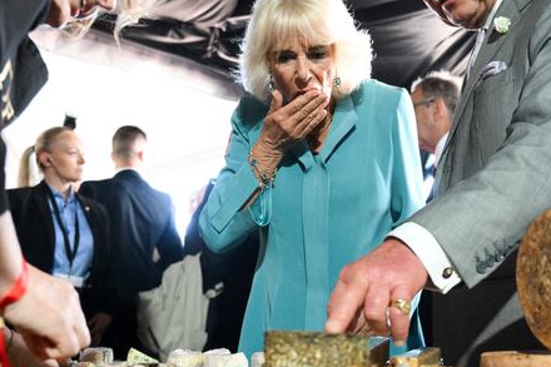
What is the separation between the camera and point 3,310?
3.35 ft

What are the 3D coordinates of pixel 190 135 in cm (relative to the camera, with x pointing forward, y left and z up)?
(609, 69, 39)

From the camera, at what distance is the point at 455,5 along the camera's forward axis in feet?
6.56

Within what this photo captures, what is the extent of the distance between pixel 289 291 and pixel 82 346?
48.6 inches

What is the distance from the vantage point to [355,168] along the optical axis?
2.30 m

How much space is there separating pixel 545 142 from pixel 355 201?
3.08ft

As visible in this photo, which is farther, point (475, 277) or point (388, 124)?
point (388, 124)

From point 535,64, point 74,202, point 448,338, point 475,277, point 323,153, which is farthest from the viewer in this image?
point 74,202

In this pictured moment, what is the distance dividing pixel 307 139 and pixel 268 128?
0.17m

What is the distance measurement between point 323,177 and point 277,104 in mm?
272

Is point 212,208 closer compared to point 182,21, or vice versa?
point 212,208

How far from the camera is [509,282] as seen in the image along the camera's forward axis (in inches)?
65.5

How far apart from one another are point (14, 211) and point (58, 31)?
3.70ft

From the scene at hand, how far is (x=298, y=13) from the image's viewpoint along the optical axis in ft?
7.58

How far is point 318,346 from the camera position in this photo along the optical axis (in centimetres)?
117

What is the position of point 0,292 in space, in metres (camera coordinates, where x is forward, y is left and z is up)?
(0.99, 0.37, -0.15)

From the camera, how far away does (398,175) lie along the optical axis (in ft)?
7.70

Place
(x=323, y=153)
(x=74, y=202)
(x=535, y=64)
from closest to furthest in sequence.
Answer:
(x=535, y=64), (x=323, y=153), (x=74, y=202)

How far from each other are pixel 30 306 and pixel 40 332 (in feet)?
0.19

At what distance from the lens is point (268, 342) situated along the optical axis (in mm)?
1196

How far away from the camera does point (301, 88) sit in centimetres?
235

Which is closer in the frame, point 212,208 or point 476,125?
point 476,125

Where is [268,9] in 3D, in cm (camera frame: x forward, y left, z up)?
(237, 2, 56)
